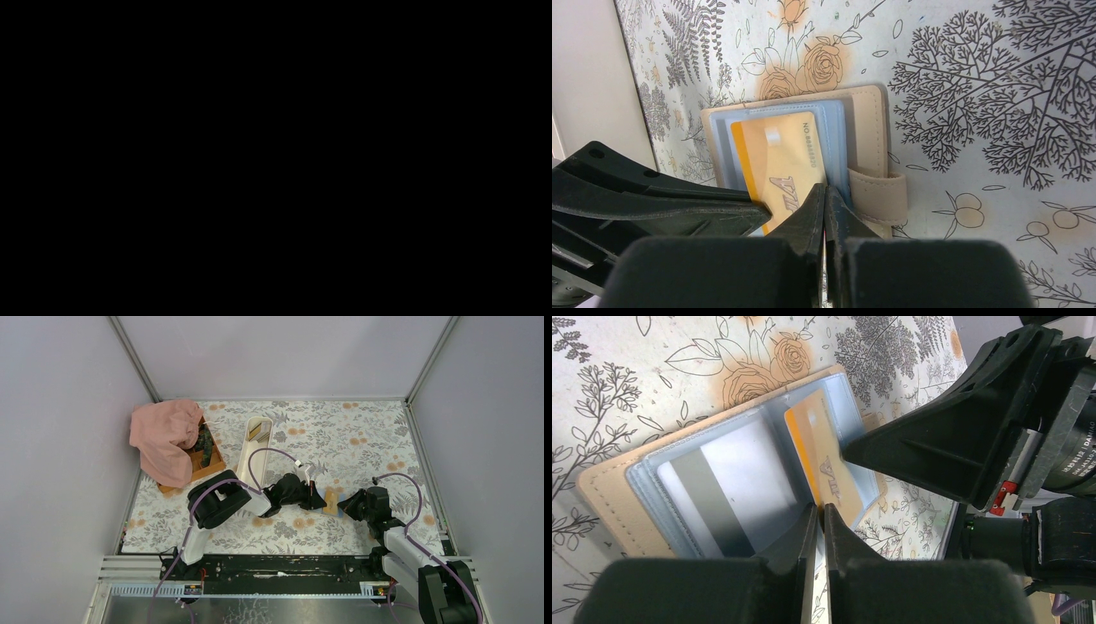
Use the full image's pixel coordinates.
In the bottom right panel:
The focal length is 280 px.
Question: Is the gripper going to be short of the gold credit card @ (829, 467) even after moving 1.3 centimetres in the direction it points?
Answer: Yes.

Question: How far laterally do the gripper fingers have to travel to be aligned with the tan cover @ (606, 502)? Round it. Spell it out.
Answer: Left by seven centimetres.

